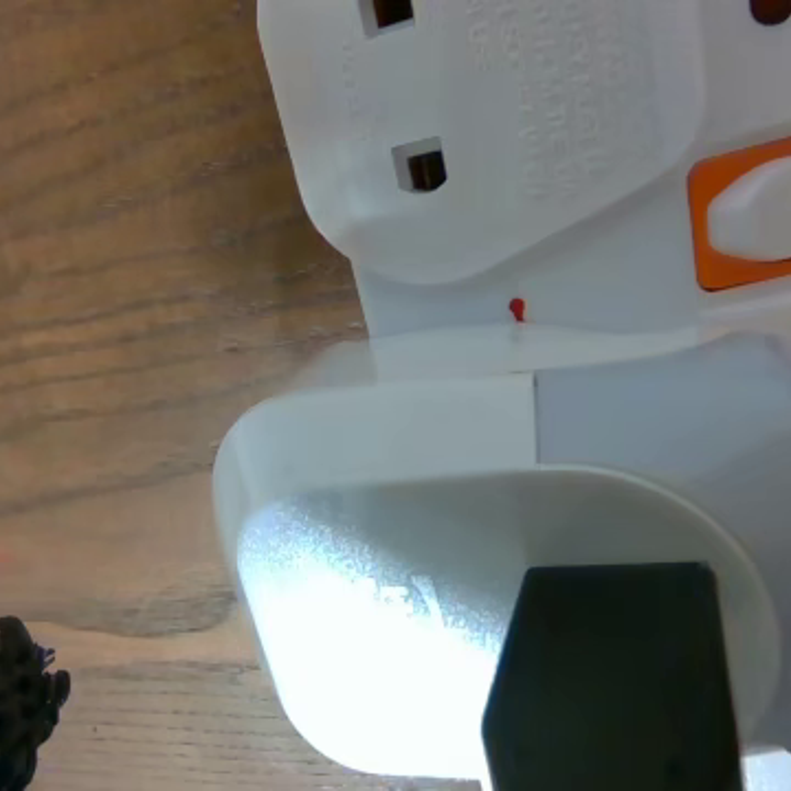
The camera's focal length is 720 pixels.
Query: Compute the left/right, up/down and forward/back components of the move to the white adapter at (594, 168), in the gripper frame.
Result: right by 25 millimetres; up by 61 millimetres; forward by 10 millimetres
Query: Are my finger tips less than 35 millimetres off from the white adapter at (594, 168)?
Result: no
